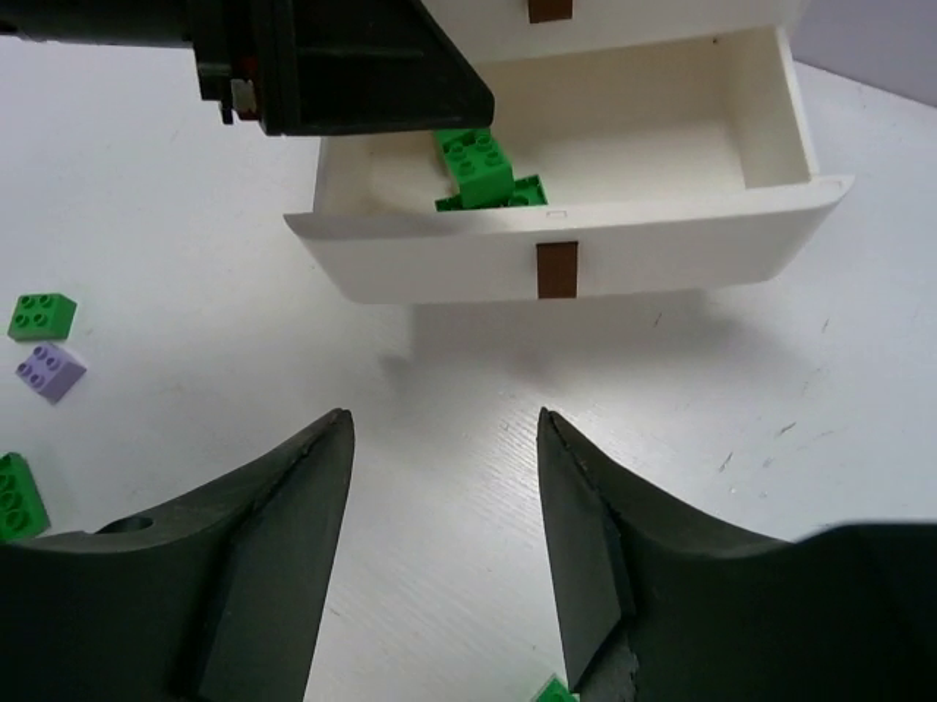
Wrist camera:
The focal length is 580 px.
Q1. Do you disagree or agree: the gripper isn't to the right of the purple lego at x=50, y=372 in the wrist camera image.
A1. disagree

Q2. If horizontal pixel positions are counted from the image's right edge, is the purple lego at x=50, y=372's value smaller or larger than the gripper's?
A2. larger

